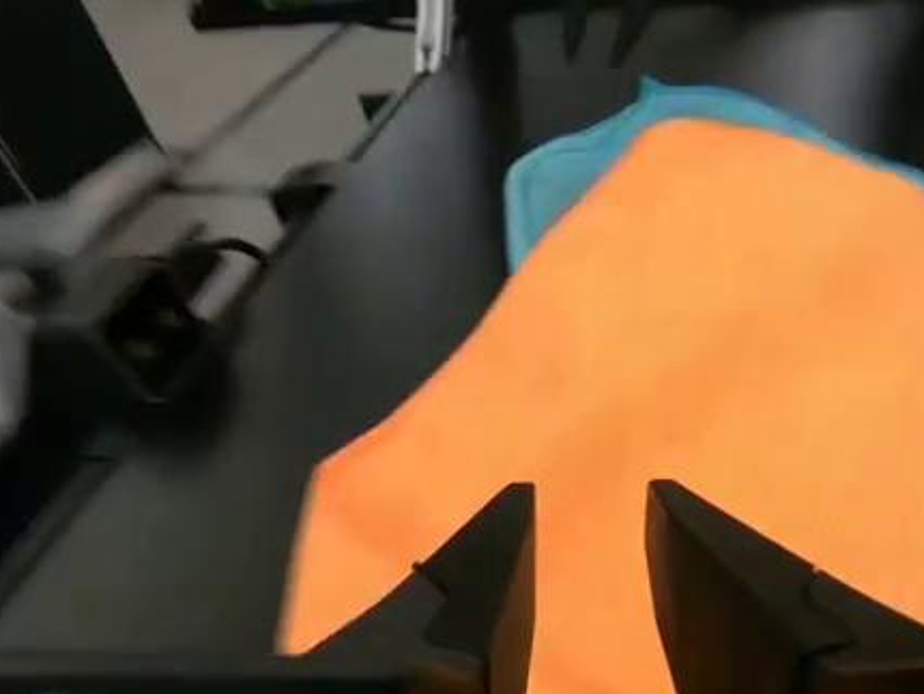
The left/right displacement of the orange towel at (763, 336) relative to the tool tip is 75 millimeters to the right.
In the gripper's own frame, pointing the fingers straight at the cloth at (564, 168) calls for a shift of 9 millimeters to the right and 38 millimeters up.
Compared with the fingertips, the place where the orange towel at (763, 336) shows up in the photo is higher.
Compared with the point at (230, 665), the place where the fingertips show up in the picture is higher.
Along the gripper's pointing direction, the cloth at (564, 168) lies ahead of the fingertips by 243 millimeters.
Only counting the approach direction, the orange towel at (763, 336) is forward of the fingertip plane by 143 millimeters.
